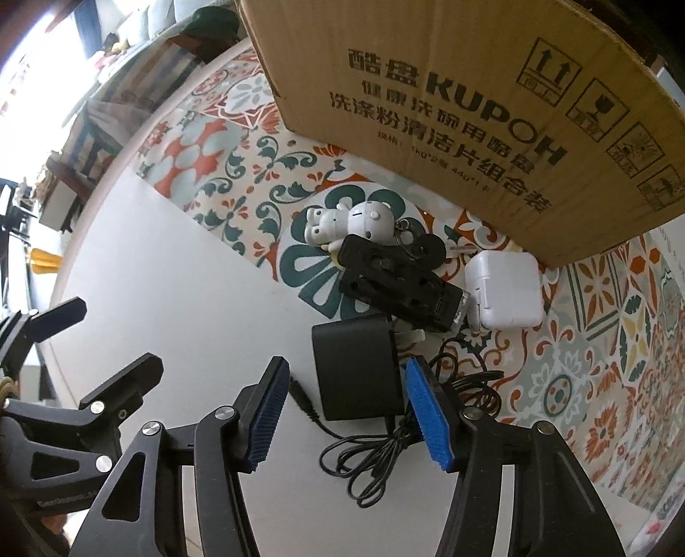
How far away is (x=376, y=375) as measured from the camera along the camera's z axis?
0.120 metres

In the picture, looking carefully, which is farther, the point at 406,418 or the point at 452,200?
the point at 452,200

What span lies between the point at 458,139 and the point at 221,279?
0.164 m

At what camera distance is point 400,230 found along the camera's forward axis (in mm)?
157

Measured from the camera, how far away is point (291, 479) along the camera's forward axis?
5.50 inches

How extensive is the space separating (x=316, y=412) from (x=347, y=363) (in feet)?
0.156

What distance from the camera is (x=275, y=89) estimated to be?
0.129 meters

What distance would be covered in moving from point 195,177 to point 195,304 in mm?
109

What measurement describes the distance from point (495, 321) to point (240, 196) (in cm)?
18.4

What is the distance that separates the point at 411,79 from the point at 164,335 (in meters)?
0.218

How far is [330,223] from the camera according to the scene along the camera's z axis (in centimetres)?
14.3

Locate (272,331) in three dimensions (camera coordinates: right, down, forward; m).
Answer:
(-0.045, 0.022, 0.156)

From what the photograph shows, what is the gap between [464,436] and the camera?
6.3 cm

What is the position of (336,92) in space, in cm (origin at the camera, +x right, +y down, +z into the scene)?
(-0.6, -10.9, 11.2)

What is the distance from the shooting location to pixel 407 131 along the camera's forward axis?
118 mm

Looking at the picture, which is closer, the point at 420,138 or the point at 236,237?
the point at 420,138

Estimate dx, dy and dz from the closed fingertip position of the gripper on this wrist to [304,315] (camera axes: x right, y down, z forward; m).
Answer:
(-0.026, -0.025, 0.027)

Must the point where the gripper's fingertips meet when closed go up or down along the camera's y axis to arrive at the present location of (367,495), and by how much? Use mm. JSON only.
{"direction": "down", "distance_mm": 67}

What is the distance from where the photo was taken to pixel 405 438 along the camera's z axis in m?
0.117

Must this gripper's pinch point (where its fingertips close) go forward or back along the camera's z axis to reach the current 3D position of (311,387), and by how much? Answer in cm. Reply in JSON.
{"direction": "forward", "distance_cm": 2.0}

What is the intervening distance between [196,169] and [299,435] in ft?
0.724

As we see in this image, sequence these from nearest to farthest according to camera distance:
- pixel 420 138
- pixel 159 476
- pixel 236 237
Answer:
pixel 159 476, pixel 420 138, pixel 236 237

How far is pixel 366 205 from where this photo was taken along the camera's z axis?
13.6cm

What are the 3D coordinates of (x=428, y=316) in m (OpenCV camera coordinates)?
(0.041, 0.011, 0.128)

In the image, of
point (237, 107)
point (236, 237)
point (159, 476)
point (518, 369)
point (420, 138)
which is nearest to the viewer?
point (159, 476)

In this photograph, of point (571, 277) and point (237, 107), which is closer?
point (571, 277)

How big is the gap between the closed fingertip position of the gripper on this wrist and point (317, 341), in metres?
0.021
